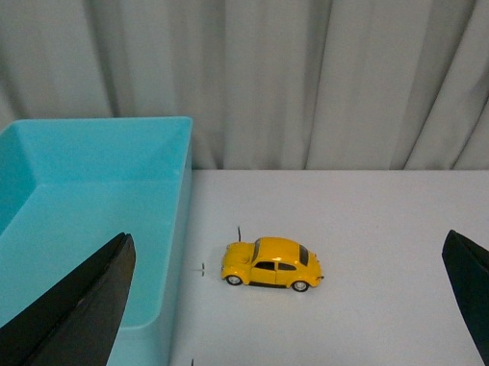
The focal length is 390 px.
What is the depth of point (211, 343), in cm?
35.1
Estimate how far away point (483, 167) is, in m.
0.605
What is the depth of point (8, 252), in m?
0.437
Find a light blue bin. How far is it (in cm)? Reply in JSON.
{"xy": [52, 188], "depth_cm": 53.8}
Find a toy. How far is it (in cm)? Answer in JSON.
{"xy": [272, 262], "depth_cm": 38.8}
